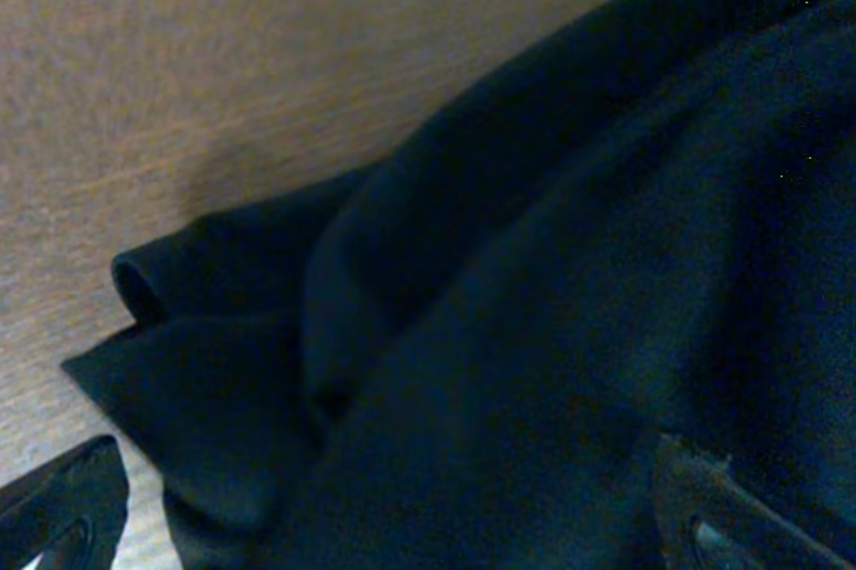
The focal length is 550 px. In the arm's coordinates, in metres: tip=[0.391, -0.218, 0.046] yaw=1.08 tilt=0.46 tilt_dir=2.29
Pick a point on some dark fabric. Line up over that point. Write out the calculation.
Dark fabric: at (616, 268)
Where the gripper would land: (359, 397)
Gap right in the picture ≈ 0.072 m
Gap up in the picture ≈ 0.034 m
Picture right, in the arm's axes = (cos(yaw), sin(yaw)) = (cos(1.08), sin(1.08)) = (0.471, 0.882)
Picture up, in the arm's axes = (-sin(yaw), cos(yaw)) = (-0.882, 0.471)
Move = gap right × picture right + gap up × picture up = 0.072 × (0.471, 0.882) + 0.034 × (-0.882, 0.471) = (0.004, 0.080) m
Target = tip + move = (0.391, -0.218) + (0.004, 0.080) = (0.395, -0.138) m
Distance to move = √(0.004² + 0.080²) = 0.080 m
Lined up to begin with (within 0.02 m)? 0.080 ≥ 0.02, so no
